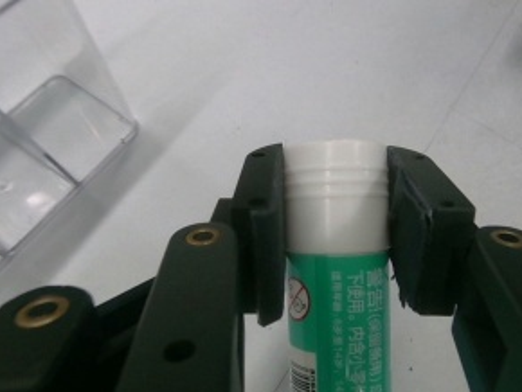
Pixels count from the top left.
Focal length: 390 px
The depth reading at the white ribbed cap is 3.4 in.
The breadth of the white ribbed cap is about 0.9 in.
